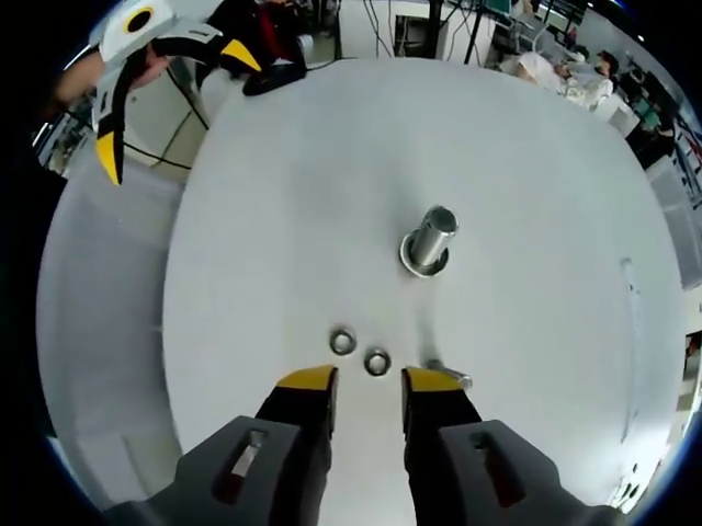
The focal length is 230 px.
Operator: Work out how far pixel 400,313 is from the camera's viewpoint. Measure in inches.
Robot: roughly 6.6 inches
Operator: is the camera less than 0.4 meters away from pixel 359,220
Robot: yes
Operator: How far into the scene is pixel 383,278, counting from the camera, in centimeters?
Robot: roughly 17.5 centimeters
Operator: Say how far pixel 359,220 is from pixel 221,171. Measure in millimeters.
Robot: roughly 180 millimeters
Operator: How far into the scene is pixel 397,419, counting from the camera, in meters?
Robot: roughly 0.143 meters
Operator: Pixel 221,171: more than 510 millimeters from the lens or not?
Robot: no
